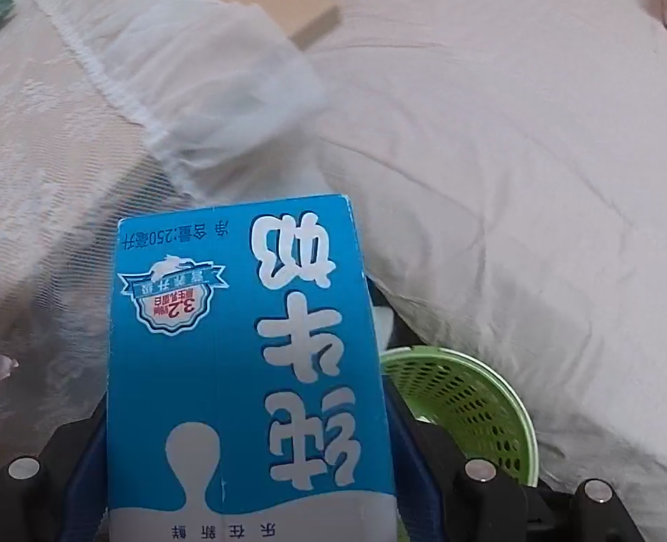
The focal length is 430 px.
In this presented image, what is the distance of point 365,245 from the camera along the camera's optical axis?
55.3 cm

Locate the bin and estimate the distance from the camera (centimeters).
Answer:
(470,411), 52.6 centimeters

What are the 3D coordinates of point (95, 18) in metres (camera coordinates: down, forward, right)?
(-0.194, 0.249, -0.169)

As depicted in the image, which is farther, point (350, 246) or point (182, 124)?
point (182, 124)

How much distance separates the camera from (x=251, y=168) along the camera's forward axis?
9.61 inches

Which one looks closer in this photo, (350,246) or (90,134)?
(350,246)

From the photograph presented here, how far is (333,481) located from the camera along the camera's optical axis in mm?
81

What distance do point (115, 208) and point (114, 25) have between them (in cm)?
14.5

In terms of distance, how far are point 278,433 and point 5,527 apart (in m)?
0.057

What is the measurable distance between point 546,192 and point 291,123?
1.430ft

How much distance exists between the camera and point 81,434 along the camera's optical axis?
0.254 feet

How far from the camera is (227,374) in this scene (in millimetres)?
89

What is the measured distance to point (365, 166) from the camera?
558 millimetres

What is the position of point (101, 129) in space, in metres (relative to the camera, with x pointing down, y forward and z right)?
(-0.081, 0.208, -0.127)

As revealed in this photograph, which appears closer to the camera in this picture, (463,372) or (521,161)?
(463,372)

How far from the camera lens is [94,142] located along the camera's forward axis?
20.5 cm

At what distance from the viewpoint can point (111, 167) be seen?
0.643ft

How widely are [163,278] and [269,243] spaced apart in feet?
0.089
